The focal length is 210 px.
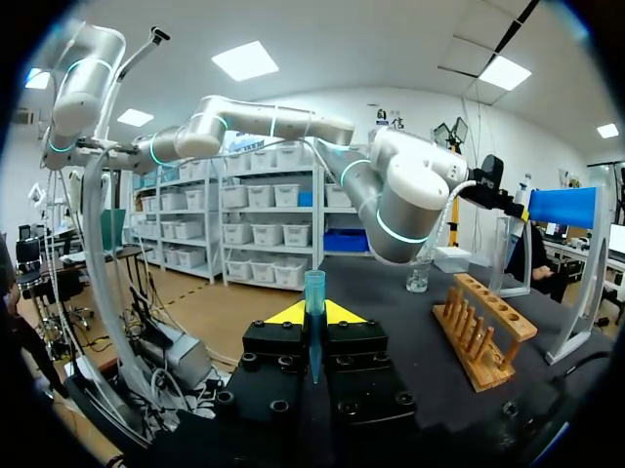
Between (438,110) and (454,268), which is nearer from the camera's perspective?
(454,268)

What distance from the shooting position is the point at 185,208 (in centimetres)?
265.6

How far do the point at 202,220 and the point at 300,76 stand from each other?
2.48m

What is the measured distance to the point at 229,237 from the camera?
222.8 centimetres

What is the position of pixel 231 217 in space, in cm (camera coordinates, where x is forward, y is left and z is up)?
(271.9, 118.5, 14.0)

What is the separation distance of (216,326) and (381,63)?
314.9cm

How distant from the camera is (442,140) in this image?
1.76 metres

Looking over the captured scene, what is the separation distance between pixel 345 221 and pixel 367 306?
2117 millimetres

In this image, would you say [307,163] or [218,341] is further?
[307,163]

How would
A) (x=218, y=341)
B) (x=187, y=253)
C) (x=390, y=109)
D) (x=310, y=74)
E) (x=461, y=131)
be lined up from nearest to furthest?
(x=218, y=341) < (x=461, y=131) < (x=310, y=74) < (x=390, y=109) < (x=187, y=253)

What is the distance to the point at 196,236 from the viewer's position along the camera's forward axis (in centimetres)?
266.9

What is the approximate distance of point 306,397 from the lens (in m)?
0.18

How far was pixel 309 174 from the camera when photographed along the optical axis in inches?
91.27

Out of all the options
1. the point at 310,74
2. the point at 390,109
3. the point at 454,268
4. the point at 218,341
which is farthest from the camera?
the point at 390,109

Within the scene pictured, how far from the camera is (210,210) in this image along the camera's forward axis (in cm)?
236.7

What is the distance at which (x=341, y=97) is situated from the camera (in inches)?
92.21

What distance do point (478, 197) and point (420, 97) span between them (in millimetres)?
2710

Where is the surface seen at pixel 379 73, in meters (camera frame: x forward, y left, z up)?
(1.921, -0.770, 1.896)

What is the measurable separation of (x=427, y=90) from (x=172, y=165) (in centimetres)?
403.9

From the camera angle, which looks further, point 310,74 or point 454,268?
point 310,74

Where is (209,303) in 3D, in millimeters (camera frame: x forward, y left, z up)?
(1812, 1100, -780)

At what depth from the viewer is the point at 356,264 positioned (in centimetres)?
75.9

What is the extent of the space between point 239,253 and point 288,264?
0.77 meters
